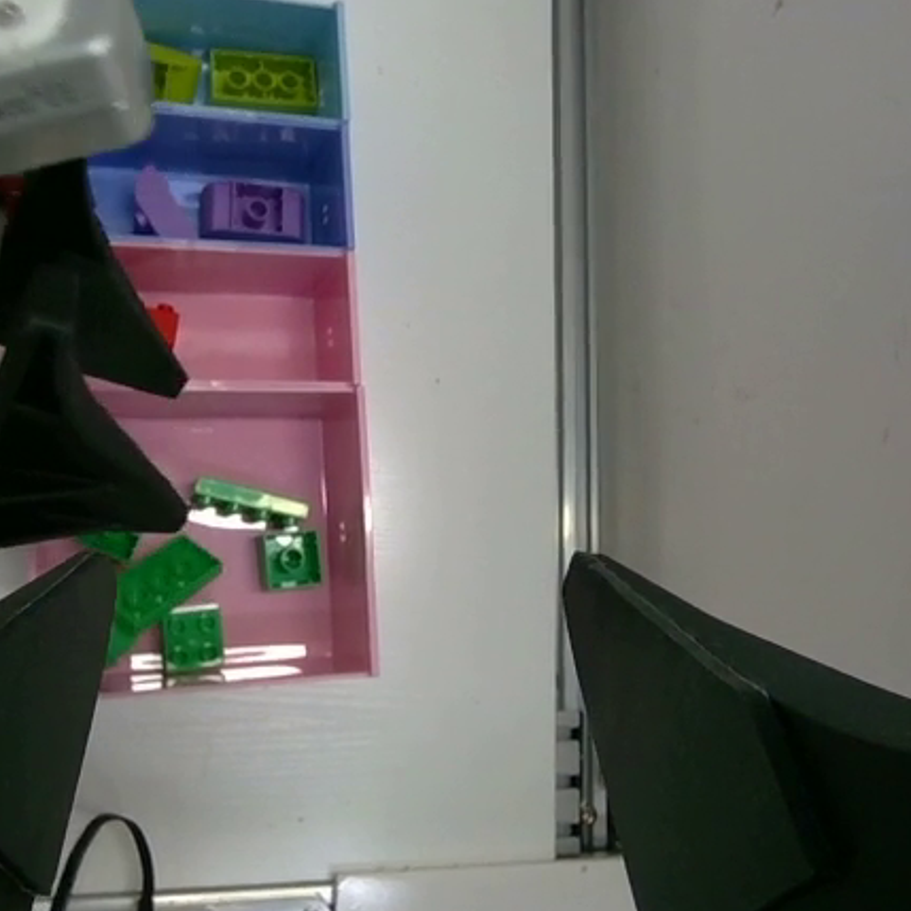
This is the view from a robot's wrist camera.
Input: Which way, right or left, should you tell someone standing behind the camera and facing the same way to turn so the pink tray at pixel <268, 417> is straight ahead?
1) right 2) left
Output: 2)
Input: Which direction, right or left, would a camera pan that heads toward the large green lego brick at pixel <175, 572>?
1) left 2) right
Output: 1)
